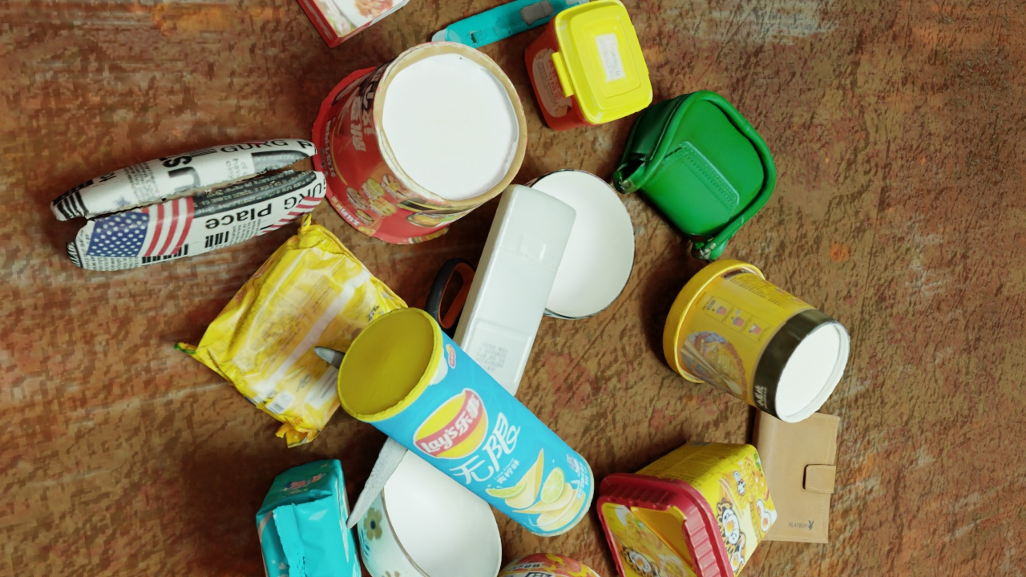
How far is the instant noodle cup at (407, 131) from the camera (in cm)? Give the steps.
Endpoints: (312, 139), (527, 140)
Physical size: about 15.2 cm
Apparent size = sqrt((527 - 312)^2 + (140 - 139)^2) = 215 px
Focal length: about 740 px
Depth = focal length * physical size / apparent size = 740 * 15.2 / 215 = 52.3 cm
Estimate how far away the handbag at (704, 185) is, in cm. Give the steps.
Endpoints: (640, 113), (757, 213)
Physical size: about 13.8 cm
Apparent size = sqrt((757 - 640)^2 + (213 - 113)^2) = 154 px
Depth = focal length * physical size / apparent size = 740 * 13.8 / 154 = 66.3 cm
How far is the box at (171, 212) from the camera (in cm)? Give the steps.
Endpoints: (66, 247), (325, 181)
Physical size: about 17.2 cm
Apparent size = sqrt((325 - 66)^2 + (247 - 181)^2) = 267 px
Depth = focal length * physical size / apparent size = 740 * 17.2 / 267 = 47.7 cm
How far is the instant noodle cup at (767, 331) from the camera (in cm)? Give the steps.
Endpoints: (678, 295), (832, 392)
Physical size: about 15.8 cm
Apparent size = sqrt((832 - 678)^2 + (392 - 295)^2) = 182 px
Depth = focal length * physical size / apparent size = 740 * 15.8 / 182 = 64.2 cm
